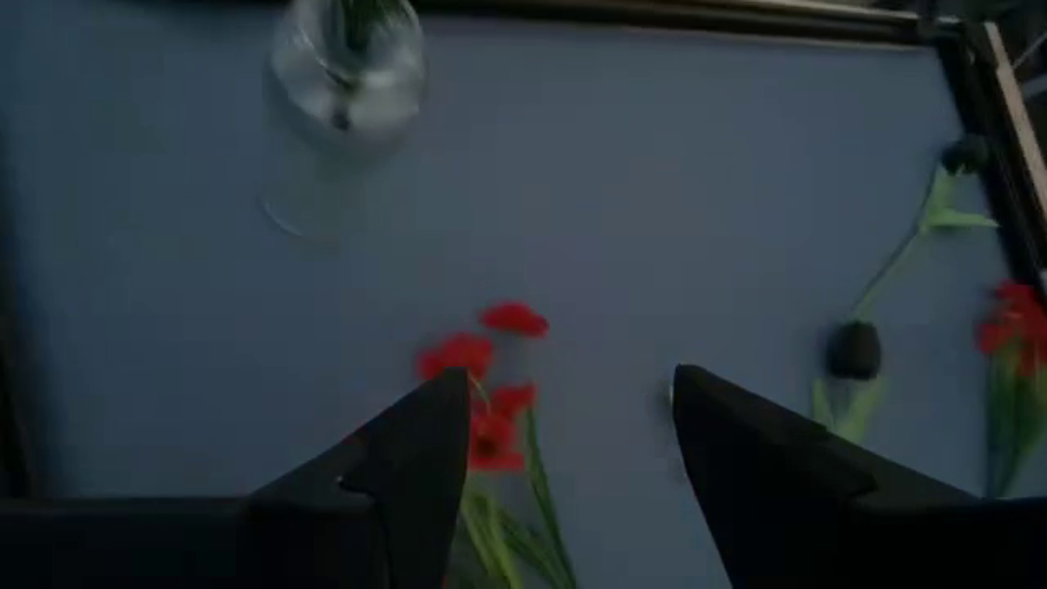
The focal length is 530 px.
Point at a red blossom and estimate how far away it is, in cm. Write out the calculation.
Position in the image: (511, 318)
Opposite edges: (486, 310), (548, 325)
Apparent span = √((548 - 486)² + (325 - 310)²) = 64 px
Physical span ≈ 3.9 cm
Depth = focal length × physical span / apparent span = 530 × 3.9 / 64 = 32.3 cm
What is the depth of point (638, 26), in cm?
39.9
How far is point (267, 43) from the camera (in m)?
0.275
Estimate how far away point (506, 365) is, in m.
0.303
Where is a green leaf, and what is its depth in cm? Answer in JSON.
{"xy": [853, 424], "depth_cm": 39.4}
